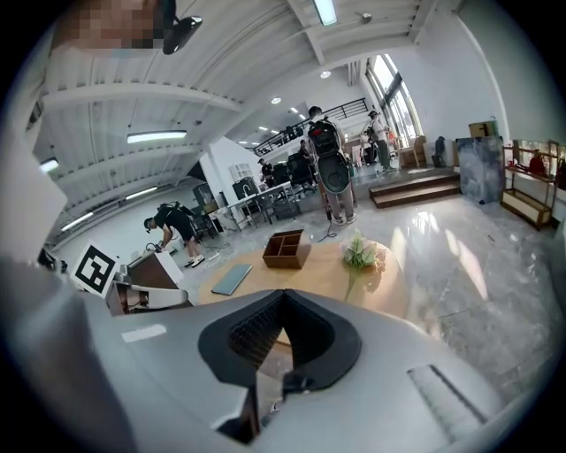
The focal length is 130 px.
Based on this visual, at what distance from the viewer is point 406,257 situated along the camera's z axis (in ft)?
2.615

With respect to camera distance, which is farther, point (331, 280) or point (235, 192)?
point (235, 192)

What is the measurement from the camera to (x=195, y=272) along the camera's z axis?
2.052 m

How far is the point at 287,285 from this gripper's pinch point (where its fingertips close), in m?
0.419

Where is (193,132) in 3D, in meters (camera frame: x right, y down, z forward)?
(-2.205, -2.228, 2.469)

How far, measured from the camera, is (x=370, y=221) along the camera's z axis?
4.910ft

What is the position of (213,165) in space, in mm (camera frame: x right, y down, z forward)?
(-1947, -1605, 3246)

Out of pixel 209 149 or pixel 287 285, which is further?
pixel 209 149

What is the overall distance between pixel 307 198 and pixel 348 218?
4.269 feet

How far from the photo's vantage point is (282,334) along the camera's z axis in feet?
0.992

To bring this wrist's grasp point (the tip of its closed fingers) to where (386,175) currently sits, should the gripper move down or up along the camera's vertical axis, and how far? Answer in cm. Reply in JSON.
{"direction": "up", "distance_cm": 101.6}

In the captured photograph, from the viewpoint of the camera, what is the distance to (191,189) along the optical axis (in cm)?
461.1

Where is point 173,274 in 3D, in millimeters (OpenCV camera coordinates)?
(-2046, 938, 1959)

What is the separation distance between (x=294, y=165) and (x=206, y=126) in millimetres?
2435

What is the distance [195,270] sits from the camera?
2.176m

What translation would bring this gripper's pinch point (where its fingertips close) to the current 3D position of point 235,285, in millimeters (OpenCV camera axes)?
(-223, 237, 471)

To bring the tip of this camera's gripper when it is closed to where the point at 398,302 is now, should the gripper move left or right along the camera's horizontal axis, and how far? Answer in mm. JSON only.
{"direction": "right", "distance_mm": 299}

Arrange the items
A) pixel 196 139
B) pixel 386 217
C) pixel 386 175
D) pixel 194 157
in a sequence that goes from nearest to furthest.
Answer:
pixel 386 217 < pixel 386 175 < pixel 196 139 < pixel 194 157

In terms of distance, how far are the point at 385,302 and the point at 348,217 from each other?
154.0cm

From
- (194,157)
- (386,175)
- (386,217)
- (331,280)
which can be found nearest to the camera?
(331,280)

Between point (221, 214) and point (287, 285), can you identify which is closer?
point (287, 285)

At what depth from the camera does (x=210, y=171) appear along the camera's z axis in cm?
365.1

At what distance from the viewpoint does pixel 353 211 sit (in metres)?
1.616

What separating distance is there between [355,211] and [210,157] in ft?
12.284

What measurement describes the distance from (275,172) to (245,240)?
201.5 centimetres

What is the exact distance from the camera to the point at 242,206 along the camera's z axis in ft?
11.468

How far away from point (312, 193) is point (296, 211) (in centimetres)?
57.7
